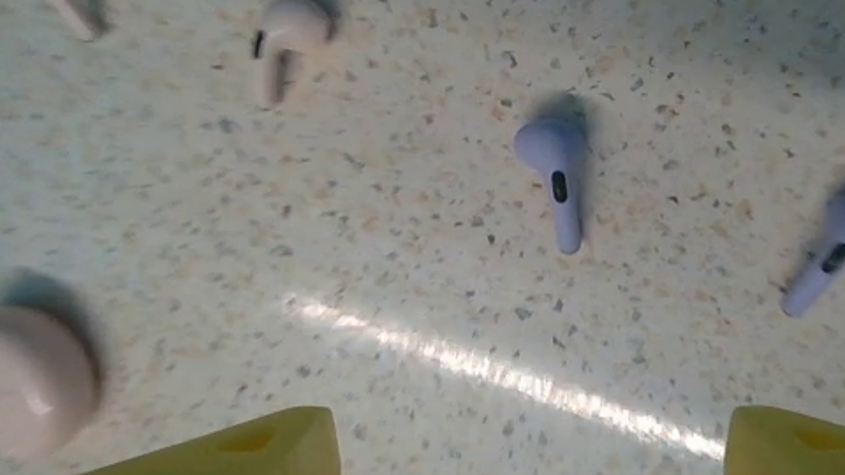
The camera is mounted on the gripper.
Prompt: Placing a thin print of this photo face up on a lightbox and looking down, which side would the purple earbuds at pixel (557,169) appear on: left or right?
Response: Right.

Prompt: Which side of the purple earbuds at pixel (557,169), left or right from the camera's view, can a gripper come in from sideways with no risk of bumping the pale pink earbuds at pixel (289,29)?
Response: Right.

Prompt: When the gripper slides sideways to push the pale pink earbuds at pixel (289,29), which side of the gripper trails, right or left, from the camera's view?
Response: Right.

